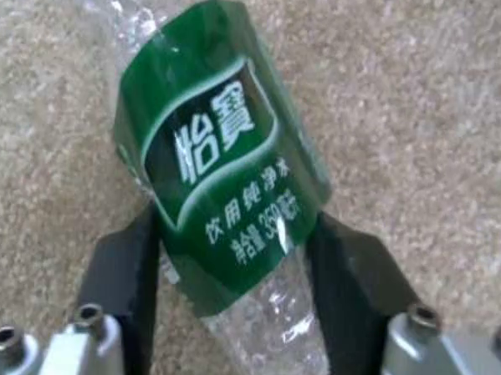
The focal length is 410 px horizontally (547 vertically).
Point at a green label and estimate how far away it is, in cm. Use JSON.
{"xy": [220, 188], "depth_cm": 11.0}
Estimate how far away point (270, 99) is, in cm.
11.6
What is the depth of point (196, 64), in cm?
11.2
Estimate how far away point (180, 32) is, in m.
0.112
